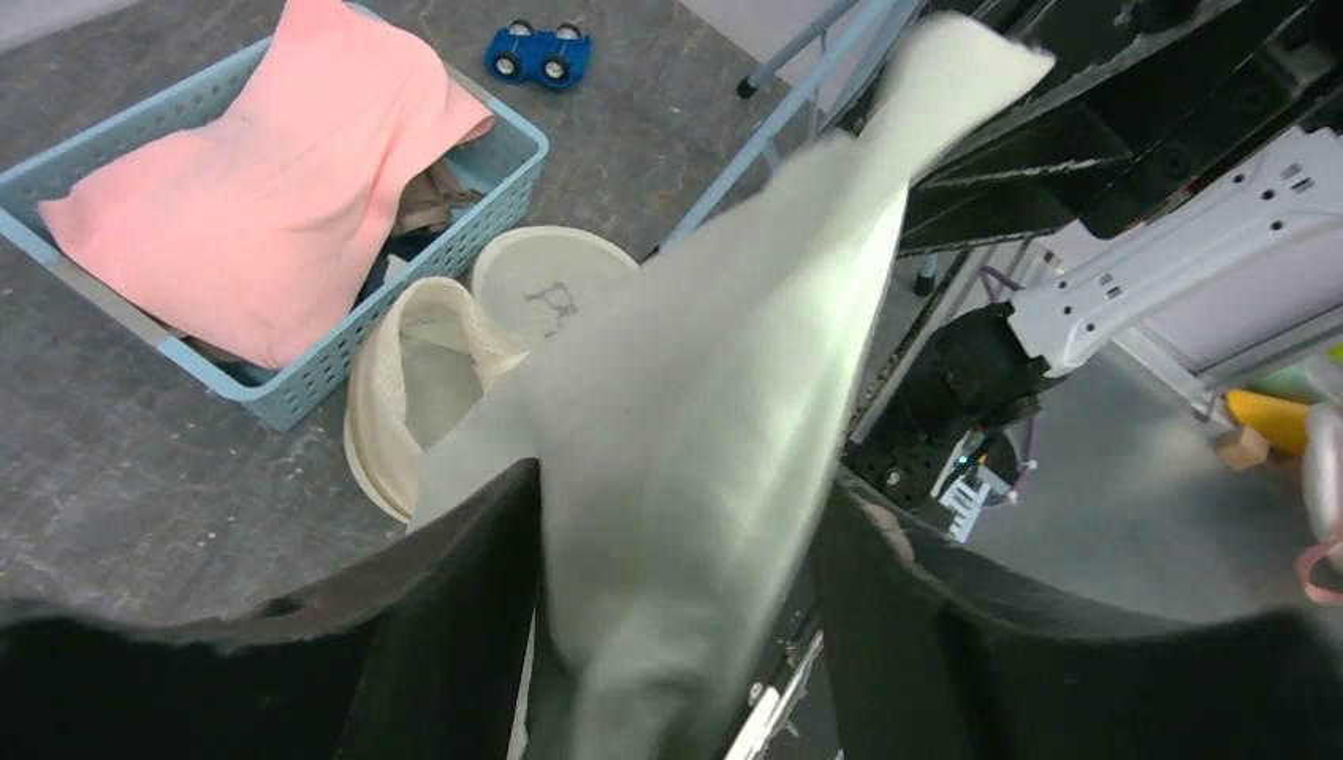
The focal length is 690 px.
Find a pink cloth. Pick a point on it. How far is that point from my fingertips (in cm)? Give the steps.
Where the fingertips would meet: pixel (673, 468), depth ≈ 14.9 cm
Pink cloth: pixel (225, 225), depth ≈ 42.3 cm
Ahead = object depth − fingertip depth = 42.3 − 14.9 = 27.4 cm
Right of the fingertips ≈ -28.3 cm
Down from the fingertips ≈ -11.6 cm
Distance = √(ahead² + right² + down²) = √(27.4² + (-28.3)² + (-11.6)²) = 41.1 cm
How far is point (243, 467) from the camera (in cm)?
44.8
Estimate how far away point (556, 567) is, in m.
0.119
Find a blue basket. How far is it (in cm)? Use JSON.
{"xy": [515, 159], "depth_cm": 55.7}
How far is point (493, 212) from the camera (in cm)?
52.3
